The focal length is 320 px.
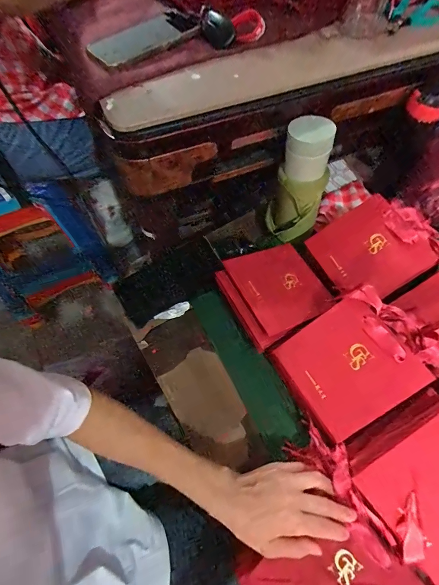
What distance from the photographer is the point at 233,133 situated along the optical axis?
447 millimetres

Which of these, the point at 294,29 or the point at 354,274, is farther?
the point at 294,29

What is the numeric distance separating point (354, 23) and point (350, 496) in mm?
662

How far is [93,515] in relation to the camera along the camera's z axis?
0.451m

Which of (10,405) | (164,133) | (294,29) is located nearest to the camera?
(10,405)

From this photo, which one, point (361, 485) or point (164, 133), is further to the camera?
point (164, 133)

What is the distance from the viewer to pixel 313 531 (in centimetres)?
34.7

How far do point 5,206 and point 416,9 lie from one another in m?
0.894

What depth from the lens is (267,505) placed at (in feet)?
1.174

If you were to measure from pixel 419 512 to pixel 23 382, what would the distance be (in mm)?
435

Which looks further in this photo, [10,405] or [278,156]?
[278,156]

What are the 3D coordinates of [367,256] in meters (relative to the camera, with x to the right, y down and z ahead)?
(0.229, -0.055, 0.493)

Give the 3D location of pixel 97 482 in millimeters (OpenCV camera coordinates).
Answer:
(-183, 285, 475)

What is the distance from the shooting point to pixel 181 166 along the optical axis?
46.7 cm

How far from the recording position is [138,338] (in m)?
0.554

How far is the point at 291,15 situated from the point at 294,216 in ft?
1.074

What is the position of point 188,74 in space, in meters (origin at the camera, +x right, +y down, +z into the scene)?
(-0.044, -0.305, 0.445)

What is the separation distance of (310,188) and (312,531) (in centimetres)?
45.5

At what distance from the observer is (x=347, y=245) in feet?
1.649

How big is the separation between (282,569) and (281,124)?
57.1cm

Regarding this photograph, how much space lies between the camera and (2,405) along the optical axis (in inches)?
12.39

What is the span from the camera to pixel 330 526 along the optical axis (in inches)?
13.82

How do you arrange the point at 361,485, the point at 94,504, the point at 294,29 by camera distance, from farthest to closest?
the point at 294,29 > the point at 94,504 > the point at 361,485
